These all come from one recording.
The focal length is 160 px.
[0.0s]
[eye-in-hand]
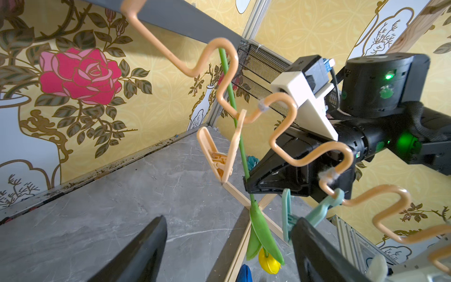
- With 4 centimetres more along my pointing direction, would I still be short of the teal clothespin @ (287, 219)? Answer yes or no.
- No
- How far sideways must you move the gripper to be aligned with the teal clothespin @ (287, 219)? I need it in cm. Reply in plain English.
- Should be 5.0 centimetres right.
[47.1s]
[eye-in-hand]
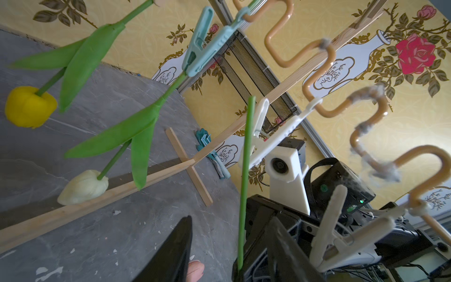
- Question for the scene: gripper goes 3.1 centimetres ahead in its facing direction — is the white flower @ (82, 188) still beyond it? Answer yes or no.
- Yes
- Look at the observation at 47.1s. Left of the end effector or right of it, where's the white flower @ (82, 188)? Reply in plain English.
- The white flower @ (82, 188)? left.
